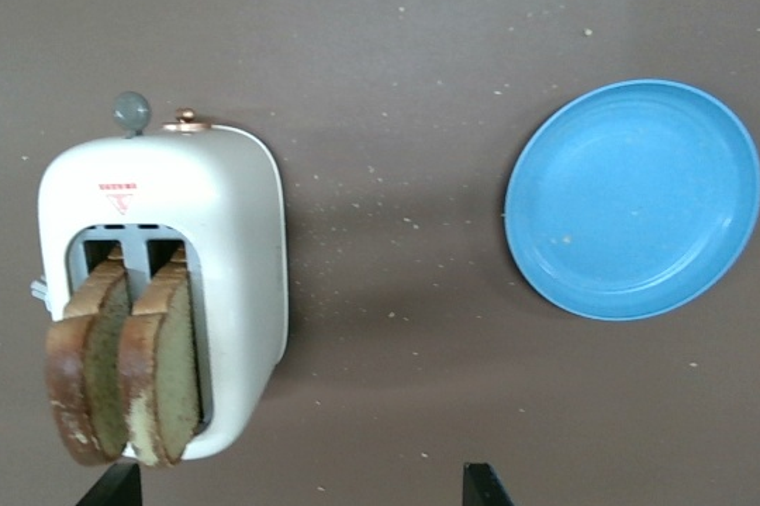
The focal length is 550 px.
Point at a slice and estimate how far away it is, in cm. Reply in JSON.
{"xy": [156, 353], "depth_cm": 28.6}
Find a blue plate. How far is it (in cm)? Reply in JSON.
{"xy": [632, 200], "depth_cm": 45.6}
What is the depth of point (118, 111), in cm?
33.4
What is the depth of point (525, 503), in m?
0.555
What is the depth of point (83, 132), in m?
0.481
